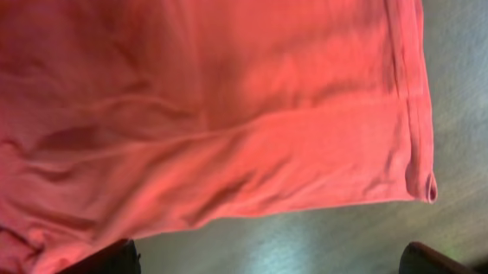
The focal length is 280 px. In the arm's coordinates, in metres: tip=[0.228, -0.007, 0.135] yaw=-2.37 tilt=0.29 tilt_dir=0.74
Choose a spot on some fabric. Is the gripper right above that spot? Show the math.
Fabric: pixel (195, 110)
Going straight down, the gripper lands at: (322, 123)
Offset right in the picture ≈ -0.112 m
Offset up in the picture ≈ 0.003 m
Picture right, in the arm's axes = (cos(yaw), sin(yaw)) = (cos(-2.37), sin(-2.37)) = (-0.717, -0.697)
Picture up, in the arm's axes = (-sin(yaw), cos(yaw)) = (0.697, -0.717)
Move = offset right * picture right + offset up * picture up = -0.112 * (-0.717, -0.697) + 0.003 * (0.697, -0.717) = (0.082, 0.076) m
Target = tip + move = (0.228, -0.007) + (0.082, 0.076) = (0.310, 0.069) m
Distance to move = sqrt(0.082^2 + 0.076^2) = 0.112 m
Lined up (within 0.02 m)? 0.112 >= 0.02, so no
